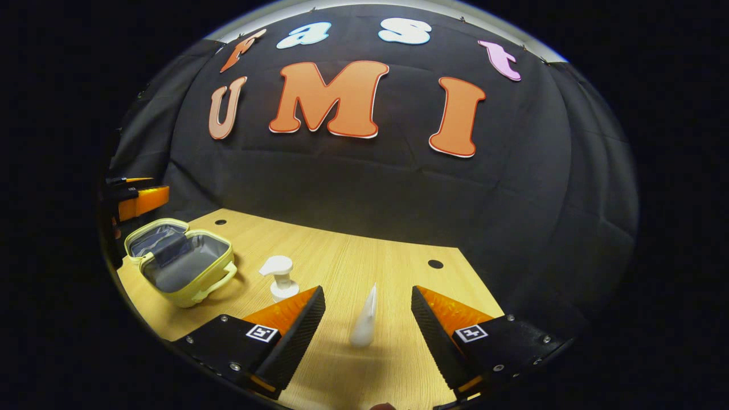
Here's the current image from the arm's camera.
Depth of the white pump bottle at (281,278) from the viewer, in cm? 19.1 cm.
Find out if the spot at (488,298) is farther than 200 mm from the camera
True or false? True.
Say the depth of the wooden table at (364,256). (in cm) 54.1 cm.
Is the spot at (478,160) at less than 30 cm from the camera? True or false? False.
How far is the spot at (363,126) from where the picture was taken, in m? 0.478 m.
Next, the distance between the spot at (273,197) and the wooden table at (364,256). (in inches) 16.2 in.
